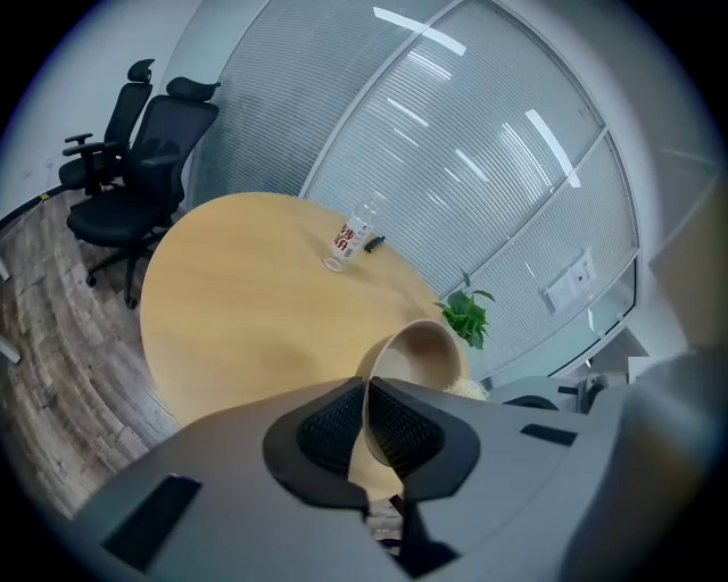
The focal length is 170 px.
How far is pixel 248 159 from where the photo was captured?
88.4 cm

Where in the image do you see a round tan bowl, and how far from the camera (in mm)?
[423, 350], 145 mm

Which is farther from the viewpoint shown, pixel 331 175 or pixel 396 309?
pixel 331 175

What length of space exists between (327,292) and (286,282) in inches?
3.81

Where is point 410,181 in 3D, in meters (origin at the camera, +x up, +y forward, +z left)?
(0.580, 0.787, -0.240)

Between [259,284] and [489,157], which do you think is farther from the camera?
[489,157]

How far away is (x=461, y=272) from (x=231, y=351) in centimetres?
111.6

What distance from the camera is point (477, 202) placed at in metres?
0.760

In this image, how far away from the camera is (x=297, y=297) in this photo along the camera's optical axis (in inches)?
13.22

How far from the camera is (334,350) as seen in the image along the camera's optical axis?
12.08 inches

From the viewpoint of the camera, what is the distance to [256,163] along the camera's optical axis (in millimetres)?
890

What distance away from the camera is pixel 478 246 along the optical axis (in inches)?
34.22

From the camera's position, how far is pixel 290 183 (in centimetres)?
92.2

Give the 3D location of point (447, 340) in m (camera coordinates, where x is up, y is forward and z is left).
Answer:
(-0.042, 0.139, -0.073)

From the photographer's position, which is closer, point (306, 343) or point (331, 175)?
point (306, 343)

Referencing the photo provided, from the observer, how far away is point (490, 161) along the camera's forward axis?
25.08 inches

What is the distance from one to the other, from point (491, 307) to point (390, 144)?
1.171 meters

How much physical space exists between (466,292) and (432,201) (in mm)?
606
